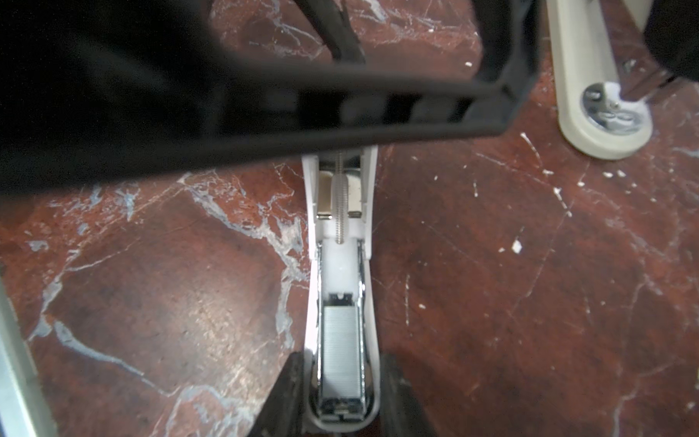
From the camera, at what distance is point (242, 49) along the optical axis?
0.494ft

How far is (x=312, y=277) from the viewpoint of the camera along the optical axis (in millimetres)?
106

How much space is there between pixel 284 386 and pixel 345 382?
2.1 centimetres

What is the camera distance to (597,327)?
10.6 centimetres

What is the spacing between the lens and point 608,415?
0.319 feet

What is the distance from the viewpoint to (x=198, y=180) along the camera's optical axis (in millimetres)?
123

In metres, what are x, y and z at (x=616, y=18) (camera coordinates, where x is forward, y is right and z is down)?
(0.126, 0.123, -0.087)

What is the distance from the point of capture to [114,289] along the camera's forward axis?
10.7 centimetres

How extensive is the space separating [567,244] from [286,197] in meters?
0.12

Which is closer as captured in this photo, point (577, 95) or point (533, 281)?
point (533, 281)

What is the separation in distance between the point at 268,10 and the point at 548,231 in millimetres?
193

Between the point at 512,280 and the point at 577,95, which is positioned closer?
the point at 512,280

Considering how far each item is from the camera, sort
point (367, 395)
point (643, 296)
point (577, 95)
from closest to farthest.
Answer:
point (367, 395) < point (643, 296) < point (577, 95)

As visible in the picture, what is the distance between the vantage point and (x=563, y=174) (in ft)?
0.42

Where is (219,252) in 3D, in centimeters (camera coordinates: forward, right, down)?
(11.3, -5.8, 1.4)

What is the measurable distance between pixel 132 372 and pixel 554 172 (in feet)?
0.65

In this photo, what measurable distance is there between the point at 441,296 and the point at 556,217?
0.209 feet

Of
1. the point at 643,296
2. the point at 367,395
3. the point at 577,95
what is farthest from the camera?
the point at 577,95

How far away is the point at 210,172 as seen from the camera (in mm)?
125

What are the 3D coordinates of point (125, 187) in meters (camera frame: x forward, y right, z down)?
(0.122, -0.109, -0.014)

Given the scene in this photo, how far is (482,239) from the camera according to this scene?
0.12 metres
